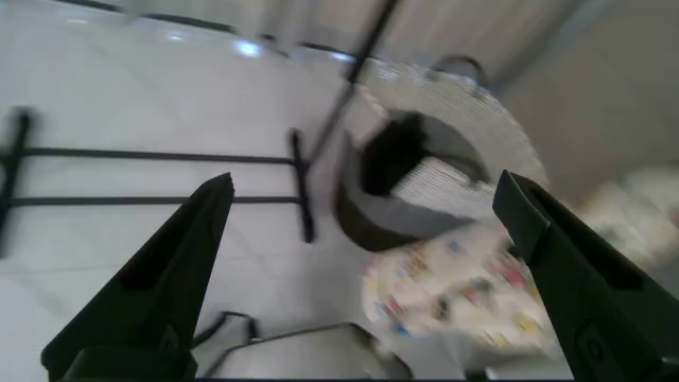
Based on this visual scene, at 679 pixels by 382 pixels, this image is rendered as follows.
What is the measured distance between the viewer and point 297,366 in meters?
0.59

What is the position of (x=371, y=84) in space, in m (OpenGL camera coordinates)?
(0.087, 0.275, -0.865)

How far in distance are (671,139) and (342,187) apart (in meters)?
1.01

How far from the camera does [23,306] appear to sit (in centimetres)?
69.7

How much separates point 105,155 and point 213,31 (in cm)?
66.4

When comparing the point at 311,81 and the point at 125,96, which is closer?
the point at 125,96

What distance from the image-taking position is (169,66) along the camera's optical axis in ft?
3.79

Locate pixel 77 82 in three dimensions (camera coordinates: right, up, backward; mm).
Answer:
(-765, 329, -1000)

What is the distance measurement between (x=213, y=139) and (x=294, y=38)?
0.55 meters

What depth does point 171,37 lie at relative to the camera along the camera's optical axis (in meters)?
1.22

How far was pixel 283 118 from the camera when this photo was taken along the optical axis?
122.9 centimetres

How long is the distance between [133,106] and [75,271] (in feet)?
1.68

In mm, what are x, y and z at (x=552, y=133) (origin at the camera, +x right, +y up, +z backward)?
(840, 236, -1334)

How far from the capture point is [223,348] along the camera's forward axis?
30.85 inches

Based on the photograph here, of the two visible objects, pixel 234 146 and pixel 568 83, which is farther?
pixel 568 83

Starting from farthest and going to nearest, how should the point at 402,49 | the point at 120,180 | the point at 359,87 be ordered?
1. the point at 402,49
2. the point at 120,180
3. the point at 359,87

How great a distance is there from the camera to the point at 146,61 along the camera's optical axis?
113.1 centimetres

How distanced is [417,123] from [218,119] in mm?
712

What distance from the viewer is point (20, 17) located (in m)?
1.03

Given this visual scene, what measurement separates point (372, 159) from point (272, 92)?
730 millimetres

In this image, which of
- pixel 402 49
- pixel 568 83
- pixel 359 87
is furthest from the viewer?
pixel 402 49

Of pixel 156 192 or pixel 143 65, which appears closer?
pixel 156 192

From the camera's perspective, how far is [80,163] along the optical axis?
2.896 feet
